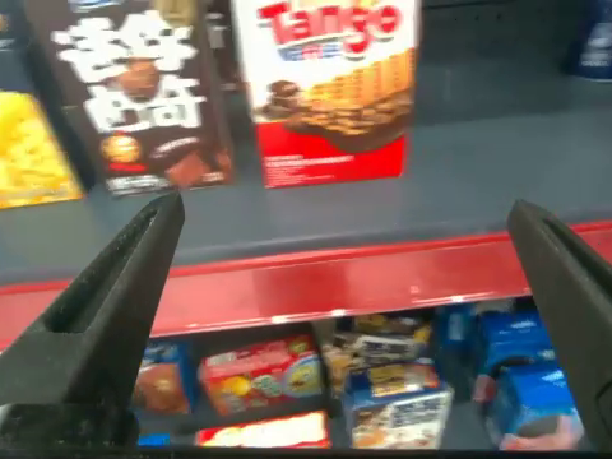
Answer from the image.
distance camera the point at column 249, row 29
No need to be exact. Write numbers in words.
Twenty-three centimetres.
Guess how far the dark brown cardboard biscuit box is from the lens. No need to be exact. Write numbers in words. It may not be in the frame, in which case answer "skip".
Twenty-six centimetres.
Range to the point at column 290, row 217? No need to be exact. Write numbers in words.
Twenty-seven centimetres.
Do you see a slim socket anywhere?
No.
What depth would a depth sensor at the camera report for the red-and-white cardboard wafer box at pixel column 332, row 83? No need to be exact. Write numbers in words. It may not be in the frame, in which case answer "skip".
Twenty-five centimetres.
